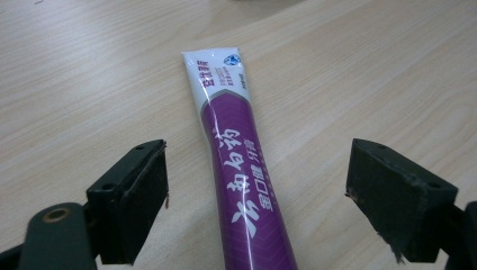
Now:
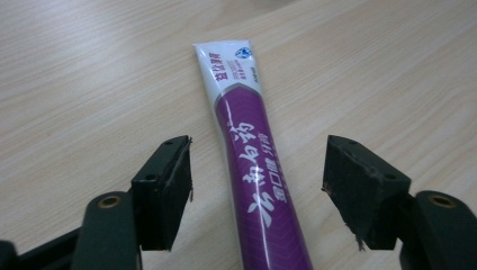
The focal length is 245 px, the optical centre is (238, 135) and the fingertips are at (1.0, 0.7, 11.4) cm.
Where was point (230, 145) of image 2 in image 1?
[215, 152]
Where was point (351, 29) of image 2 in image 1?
[341, 35]
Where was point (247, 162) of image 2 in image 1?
[231, 169]
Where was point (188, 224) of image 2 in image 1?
[172, 236]
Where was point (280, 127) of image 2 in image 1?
[270, 133]
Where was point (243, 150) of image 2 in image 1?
[228, 157]
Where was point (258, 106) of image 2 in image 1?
[245, 112]
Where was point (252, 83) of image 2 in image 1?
[240, 90]
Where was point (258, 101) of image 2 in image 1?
[245, 108]
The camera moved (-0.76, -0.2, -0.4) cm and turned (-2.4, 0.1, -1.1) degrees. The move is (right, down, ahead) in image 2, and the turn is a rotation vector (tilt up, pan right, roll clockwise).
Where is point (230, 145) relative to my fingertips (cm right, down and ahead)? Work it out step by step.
In image 1: (215, 152)
Lens distortion: small
With the camera's turn undone = (215, 152) rotated by (2.4, -0.1, 1.1) degrees = (214, 141)
Shift in x = 214 − 230 = -16 px
Pixels from centre = 214 − 238 = -24 px
Depth = (focal length × move right − pixels from centre × move ahead) / shift = (245 × (-0.76) − (-24) × (-0.4)) / (-16) = (-186.2 − 9.6) / (-16) = -195.8 / (-16) = 12.2 cm
Right of the camera = (x − centre x) × depth / focal length = (230 − 238) × 12.2 / 245 = -0.4 cm
Down from the camera = (y − centre y) × depth / focal length = (145 − 135) × 12.2 / 245 = 0.5 cm
Offset = (right, down, depth) − fingertips = (-0.4, 0.5, 12.2) − (1.0, 0.7, 11.4) = (-1.4, -0.2, 0.8) cm
Between the fingers? maybe
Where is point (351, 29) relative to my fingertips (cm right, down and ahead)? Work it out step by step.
In image 1: (341, 35)
Lens distortion: small
With the camera's turn undone = (341, 35) rotated by (2.4, -0.1, 1.1) degrees = (344, 25)
Shift in x = 344 − 351 = -7 px, too small to triangulate
Estimated depth ≈ 21.7 cm
Right of the camera = (x − centre x) × depth / focal length = (351 − 238) × 21.7 / 245 = 10.0 cm
Down from the camera = (y − centre y) × depth / focal length = (29 − 135) × 21.7 / 245 = -9.4 cm
Offset = (right, down, depth) − fingertips = (10.0, -9.4, 21.7) − (1.0, 0.7, 11.4) = (9.0, -10.1, 10.3) cm
Between the fingers? no
